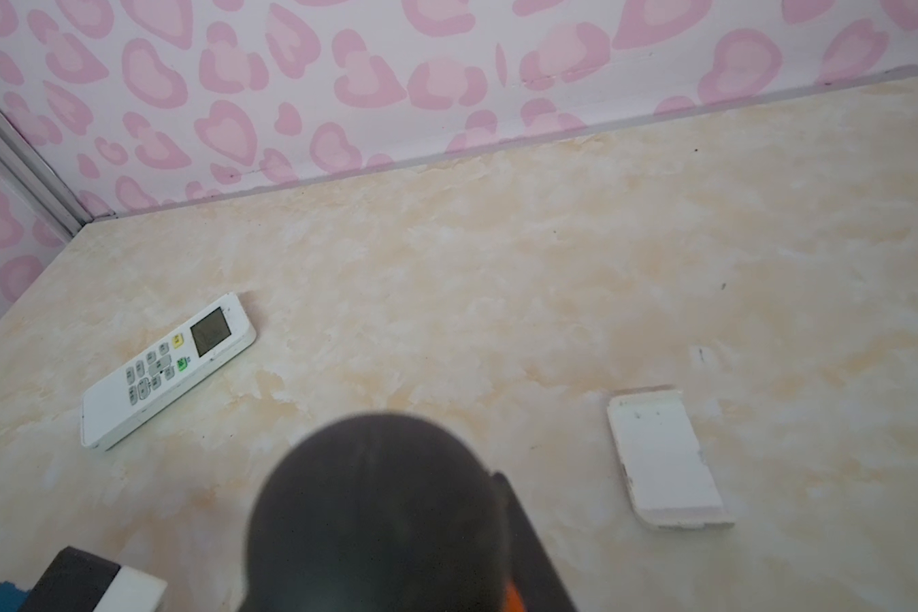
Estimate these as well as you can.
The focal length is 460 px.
Would you mind estimating how wide the white battery cover at 666,455 is?
Best guess: 1.6 inches.
Between the white battery cover at 666,455 and the table at 528,271, which is nearer the lens?
The white battery cover, it seems.
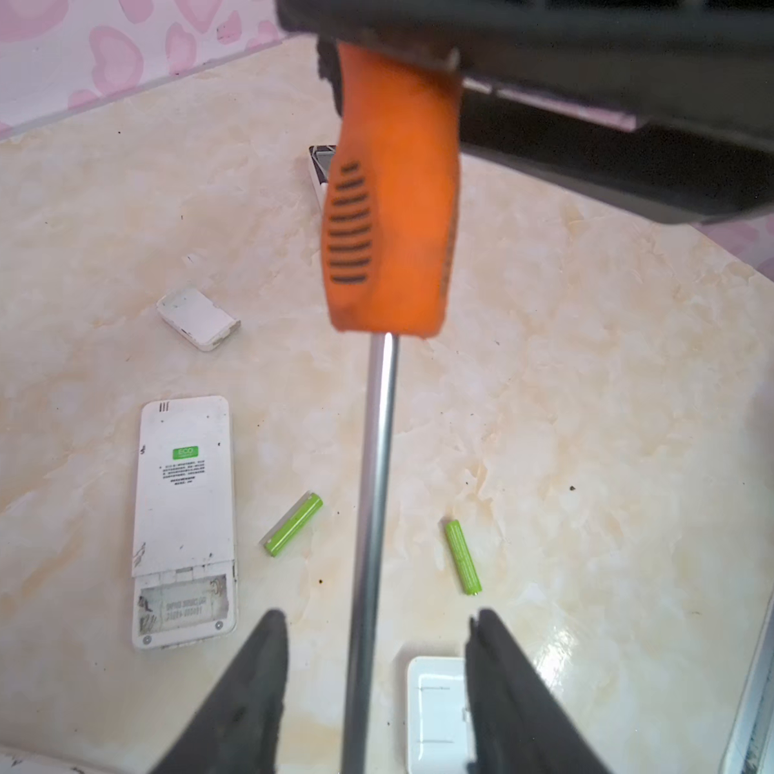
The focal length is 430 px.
Would you mind estimating how wide the white remote control at 184,522 is?
Best guess: 2.2 inches.
